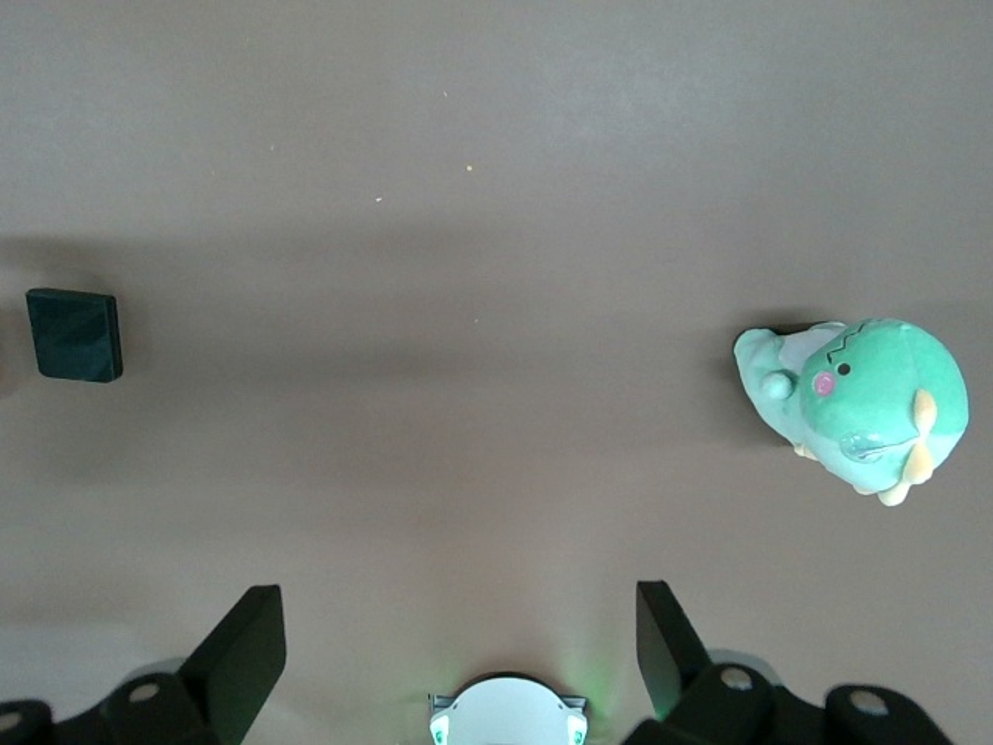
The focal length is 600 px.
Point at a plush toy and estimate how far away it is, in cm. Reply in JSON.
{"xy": [866, 396], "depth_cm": 40.1}
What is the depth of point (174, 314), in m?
0.56
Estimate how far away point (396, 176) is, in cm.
51.4
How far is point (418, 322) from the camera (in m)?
0.56
